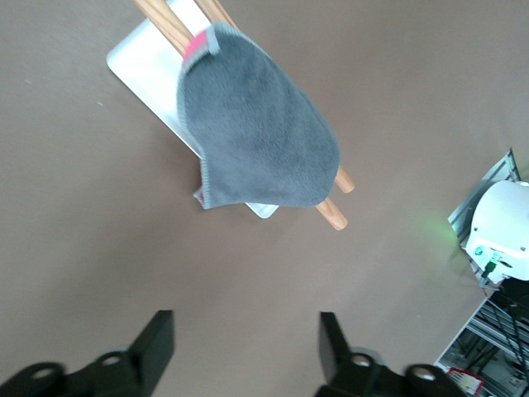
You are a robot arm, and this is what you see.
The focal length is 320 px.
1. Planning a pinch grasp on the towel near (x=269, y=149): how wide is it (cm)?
11.3
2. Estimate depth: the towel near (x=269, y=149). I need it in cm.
24.1
